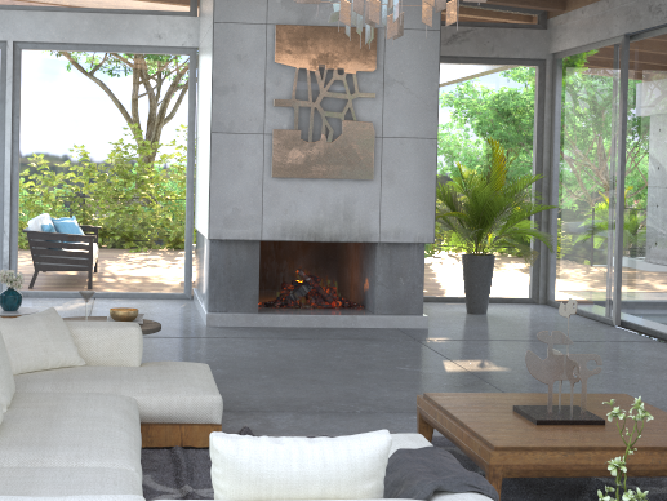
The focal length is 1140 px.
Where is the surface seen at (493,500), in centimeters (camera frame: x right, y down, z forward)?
(43, 68, 319)

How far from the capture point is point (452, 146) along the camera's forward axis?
41.3ft

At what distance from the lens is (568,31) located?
477 inches

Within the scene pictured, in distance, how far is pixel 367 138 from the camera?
1021 centimetres

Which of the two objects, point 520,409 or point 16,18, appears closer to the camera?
point 520,409

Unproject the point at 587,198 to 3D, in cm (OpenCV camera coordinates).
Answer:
(254, -53, 1174)

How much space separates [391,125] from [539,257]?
3306 millimetres

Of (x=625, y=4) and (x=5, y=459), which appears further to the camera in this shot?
(x=625, y=4)

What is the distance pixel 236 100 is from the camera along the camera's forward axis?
32.8 ft

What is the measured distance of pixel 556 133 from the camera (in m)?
12.6

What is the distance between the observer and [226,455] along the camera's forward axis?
10.0 ft

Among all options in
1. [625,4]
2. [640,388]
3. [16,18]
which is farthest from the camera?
[16,18]

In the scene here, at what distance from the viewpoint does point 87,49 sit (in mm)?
11787

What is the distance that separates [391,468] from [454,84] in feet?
31.1

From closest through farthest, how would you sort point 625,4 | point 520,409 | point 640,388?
point 520,409 < point 640,388 < point 625,4

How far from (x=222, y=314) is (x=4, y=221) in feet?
10.1

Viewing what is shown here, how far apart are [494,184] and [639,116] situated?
1592 mm

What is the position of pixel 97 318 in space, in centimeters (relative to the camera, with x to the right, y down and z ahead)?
(-147, 42, 707)

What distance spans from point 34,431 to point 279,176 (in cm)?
578

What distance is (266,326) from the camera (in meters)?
10.2

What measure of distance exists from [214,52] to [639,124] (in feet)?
13.1

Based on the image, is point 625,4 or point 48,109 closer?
point 625,4

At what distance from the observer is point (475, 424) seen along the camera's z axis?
485 centimetres
